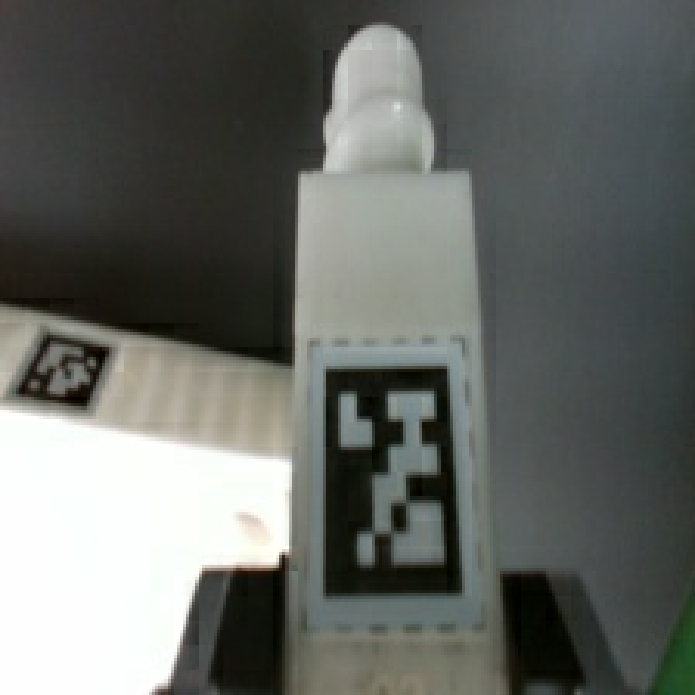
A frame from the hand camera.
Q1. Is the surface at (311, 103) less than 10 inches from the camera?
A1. Yes.

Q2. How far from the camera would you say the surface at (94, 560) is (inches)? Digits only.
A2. 7.3

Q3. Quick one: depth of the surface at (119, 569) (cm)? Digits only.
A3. 18.7

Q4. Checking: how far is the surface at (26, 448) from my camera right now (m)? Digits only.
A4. 0.141

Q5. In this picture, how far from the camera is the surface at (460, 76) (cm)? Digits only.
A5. 15.2

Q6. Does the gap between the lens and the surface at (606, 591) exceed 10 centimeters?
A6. Yes.

